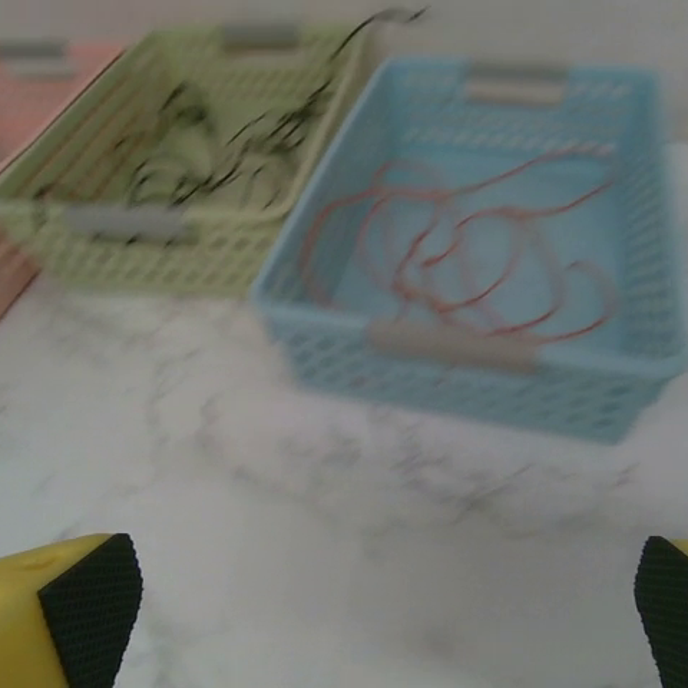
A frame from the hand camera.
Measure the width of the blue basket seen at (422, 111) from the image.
roughly 20.7 centimeters

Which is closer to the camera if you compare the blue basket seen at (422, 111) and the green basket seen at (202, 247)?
Going with the green basket.

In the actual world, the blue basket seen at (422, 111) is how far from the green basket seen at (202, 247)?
Roughly 22.3 centimeters in a straight line.

